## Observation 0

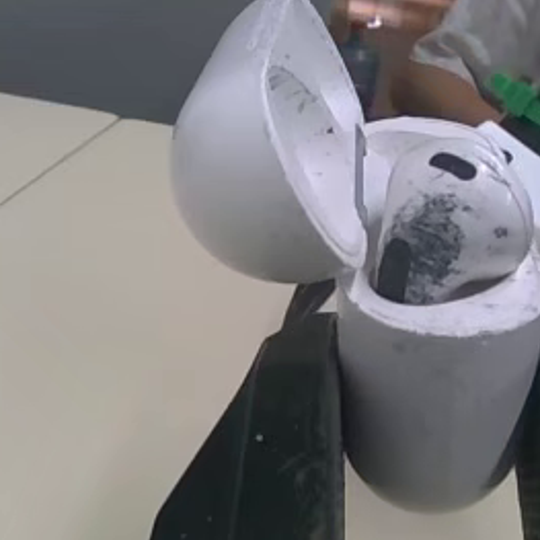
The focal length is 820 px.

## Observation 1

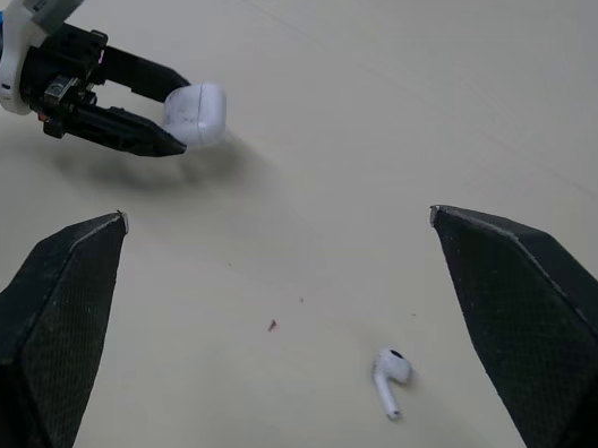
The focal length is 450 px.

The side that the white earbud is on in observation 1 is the left.
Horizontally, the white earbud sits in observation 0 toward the right.
